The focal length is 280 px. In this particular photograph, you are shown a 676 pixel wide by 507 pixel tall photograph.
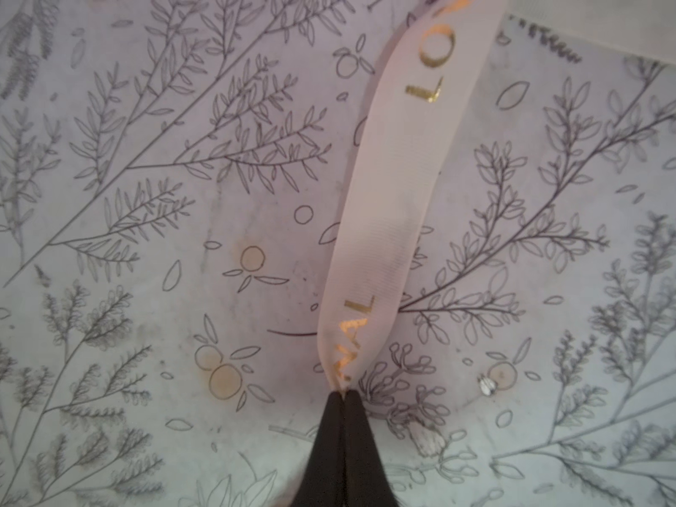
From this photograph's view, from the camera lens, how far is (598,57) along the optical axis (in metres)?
0.080

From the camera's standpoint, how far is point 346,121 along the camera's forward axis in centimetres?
8.9

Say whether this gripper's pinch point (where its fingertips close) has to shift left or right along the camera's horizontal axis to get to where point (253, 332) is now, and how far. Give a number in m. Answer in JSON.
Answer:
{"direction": "left", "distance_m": 0.031}

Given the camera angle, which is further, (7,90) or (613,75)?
(7,90)

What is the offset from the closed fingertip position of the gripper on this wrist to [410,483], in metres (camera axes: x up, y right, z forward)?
(-0.026, 0.024, 0.004)

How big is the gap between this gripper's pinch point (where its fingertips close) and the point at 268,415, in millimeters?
27

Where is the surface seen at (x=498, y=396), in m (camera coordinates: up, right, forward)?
(-0.044, 0.053, 0.093)

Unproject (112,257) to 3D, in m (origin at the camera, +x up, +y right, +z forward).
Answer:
(-0.001, -0.079, 0.102)

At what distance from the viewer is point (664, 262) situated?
84 millimetres

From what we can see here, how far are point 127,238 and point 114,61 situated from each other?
0.182 feet

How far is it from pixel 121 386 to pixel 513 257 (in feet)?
0.470

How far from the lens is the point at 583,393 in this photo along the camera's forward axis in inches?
3.54

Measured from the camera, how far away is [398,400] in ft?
0.317

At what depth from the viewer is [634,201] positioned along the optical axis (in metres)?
0.083

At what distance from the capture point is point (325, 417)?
0.081 m

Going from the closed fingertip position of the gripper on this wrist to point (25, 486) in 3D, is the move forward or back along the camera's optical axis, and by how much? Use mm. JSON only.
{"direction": "forward", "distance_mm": 20}

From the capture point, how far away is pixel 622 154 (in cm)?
8.2

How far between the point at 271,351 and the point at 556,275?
0.313 ft

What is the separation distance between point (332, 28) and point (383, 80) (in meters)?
0.022

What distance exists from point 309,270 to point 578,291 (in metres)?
0.085

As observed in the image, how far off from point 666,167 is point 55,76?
197 millimetres

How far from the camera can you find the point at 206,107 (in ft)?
0.307

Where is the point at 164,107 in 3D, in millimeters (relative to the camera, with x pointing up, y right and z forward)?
(46, -58, 95)
